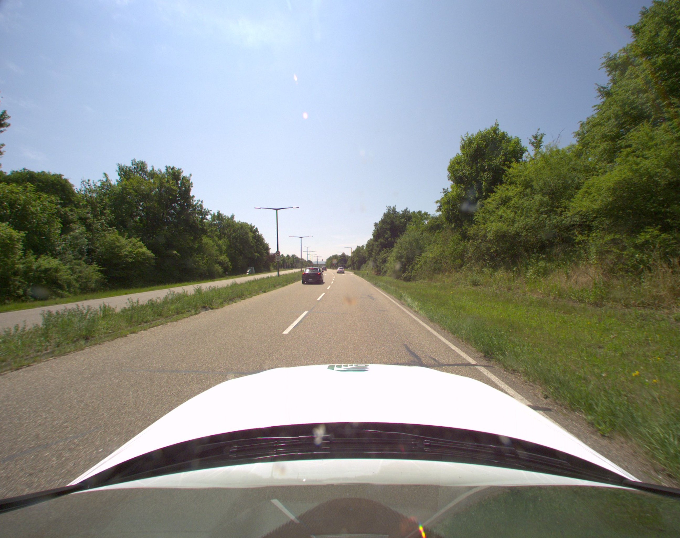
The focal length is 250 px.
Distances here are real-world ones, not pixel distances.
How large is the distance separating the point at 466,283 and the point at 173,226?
32779 mm

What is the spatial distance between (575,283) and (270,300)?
42.1 ft

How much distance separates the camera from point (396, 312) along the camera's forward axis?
345 inches

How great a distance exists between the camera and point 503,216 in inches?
577

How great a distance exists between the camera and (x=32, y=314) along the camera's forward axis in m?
9.65

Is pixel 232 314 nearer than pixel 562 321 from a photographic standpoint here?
No

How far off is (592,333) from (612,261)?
4.41 m

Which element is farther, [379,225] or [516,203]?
[379,225]

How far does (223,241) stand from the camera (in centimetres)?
4948

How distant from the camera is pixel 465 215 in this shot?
815 inches

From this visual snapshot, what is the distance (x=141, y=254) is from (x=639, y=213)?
33.7 metres

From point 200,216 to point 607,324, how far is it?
40.0 m

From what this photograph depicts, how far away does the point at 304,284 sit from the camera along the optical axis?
23.6 meters

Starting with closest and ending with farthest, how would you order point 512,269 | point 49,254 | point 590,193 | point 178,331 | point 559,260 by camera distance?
point 178,331 → point 590,193 → point 559,260 → point 512,269 → point 49,254

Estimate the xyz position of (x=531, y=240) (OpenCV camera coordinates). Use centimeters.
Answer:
(983, -139, 1340)

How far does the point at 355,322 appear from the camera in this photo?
6999 millimetres

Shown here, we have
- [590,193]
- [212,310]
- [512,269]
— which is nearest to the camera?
[212,310]

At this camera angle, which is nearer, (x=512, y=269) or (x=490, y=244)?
(x=512, y=269)

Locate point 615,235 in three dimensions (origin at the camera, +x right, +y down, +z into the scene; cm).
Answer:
(949, -110, 892)

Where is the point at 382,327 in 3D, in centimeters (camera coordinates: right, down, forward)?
(99, 152, 657)

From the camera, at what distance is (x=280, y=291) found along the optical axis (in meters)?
16.8

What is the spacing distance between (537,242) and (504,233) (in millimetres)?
1710

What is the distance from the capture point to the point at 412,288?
19006 millimetres
